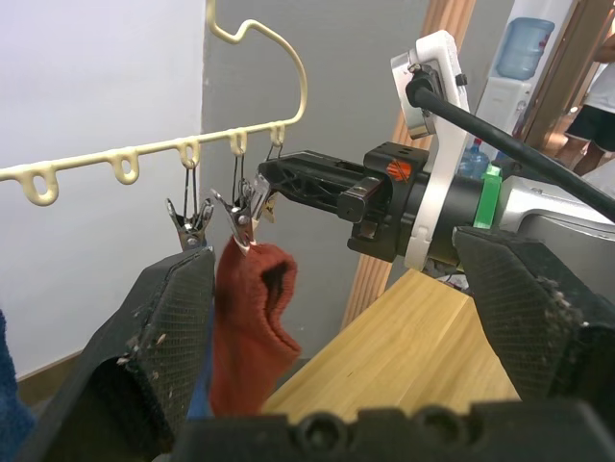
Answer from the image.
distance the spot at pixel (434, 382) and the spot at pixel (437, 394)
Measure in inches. 0.6 inches
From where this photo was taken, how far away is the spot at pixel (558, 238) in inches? 6.4 inches
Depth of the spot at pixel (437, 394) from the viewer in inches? 16.0 inches
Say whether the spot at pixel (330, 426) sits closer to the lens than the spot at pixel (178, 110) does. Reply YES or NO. YES
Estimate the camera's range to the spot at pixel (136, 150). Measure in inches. 6.7 inches
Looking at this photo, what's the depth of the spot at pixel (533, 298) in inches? 2.8 inches
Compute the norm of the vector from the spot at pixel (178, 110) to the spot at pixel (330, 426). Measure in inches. 37.2 inches
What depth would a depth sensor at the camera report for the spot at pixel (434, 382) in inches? 16.5 inches
